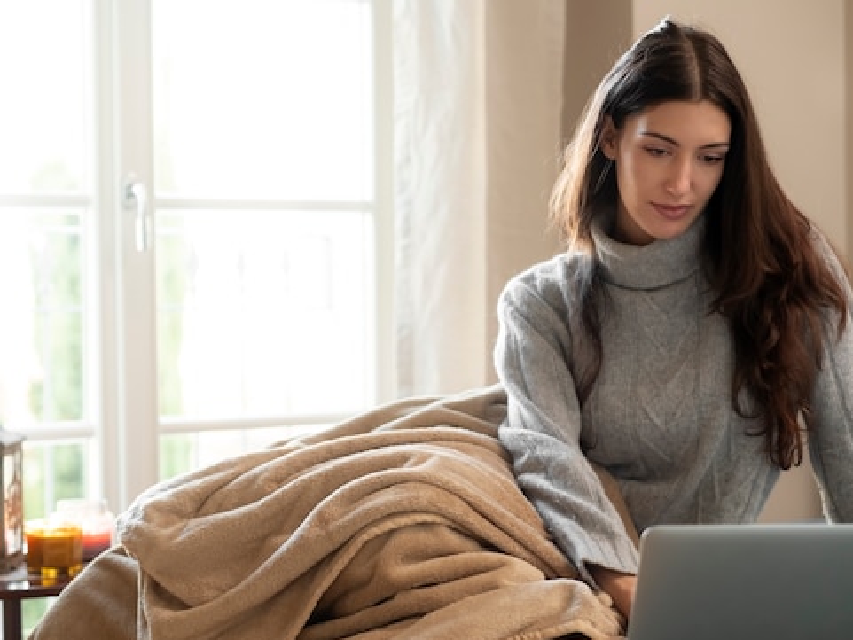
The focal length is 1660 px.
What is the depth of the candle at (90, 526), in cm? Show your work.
Endpoints: (60, 500), (97, 555)
Real size ≈ 10.9 cm
Size in pixels = √((97 − 60)² + (555 − 500)²) = 66 px
Depth = focal length × real size ÷ size in pixels = 1660 × 10.9 ÷ 66 = 274.2 cm
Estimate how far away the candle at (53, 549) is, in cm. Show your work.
Endpoints: (26, 548), (82, 548)
Real size ≈ 8.7 cm
Size in pixels = 82 − 26 = 56 px
Depth = focal length × real size ÷ size in pixels = 1660 × 8.7 ÷ 56 = 257.9 cm
